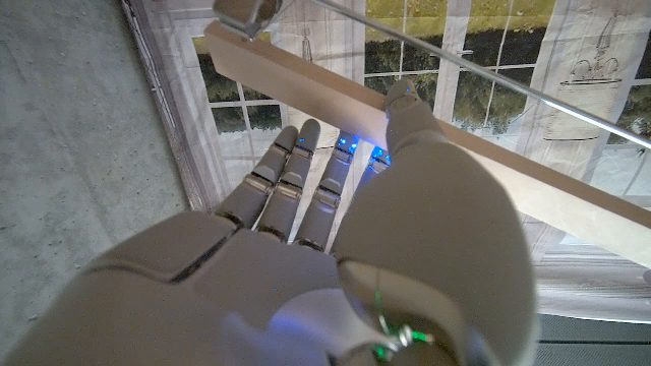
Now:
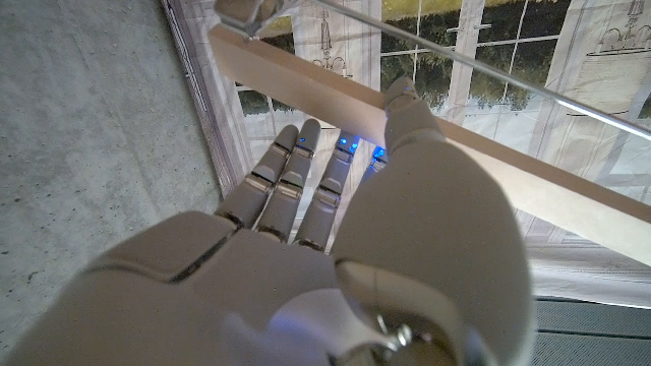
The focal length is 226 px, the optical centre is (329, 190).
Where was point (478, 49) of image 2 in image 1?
[461, 73]
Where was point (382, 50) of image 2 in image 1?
[366, 71]
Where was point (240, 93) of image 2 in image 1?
[214, 109]
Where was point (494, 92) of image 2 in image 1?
[477, 115]
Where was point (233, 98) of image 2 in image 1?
[206, 114]
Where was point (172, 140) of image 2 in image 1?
[134, 160]
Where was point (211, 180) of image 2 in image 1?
[181, 202]
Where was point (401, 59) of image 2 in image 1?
[385, 81]
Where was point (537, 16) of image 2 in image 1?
[515, 45]
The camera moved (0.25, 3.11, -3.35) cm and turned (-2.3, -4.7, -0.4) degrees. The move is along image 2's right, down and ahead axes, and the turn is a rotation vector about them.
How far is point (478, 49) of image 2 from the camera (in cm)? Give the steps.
Same point in image 1: (461, 73)
Lens distortion: small, but non-square pixels can throw off triangulation
Depth by eye ≈ 46.7 cm
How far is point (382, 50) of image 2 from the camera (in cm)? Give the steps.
Same point in image 1: (366, 71)
Lens distortion: small, but non-square pixels can throw off triangulation
Depth by eye ≈ 49.0 cm
